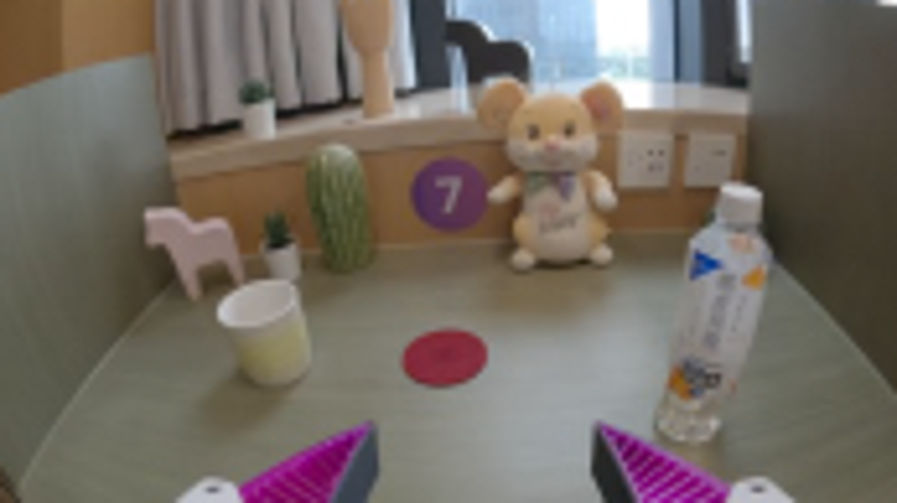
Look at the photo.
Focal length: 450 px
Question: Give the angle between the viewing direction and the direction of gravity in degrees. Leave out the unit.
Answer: 64

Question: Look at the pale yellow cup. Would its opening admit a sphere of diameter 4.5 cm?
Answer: yes

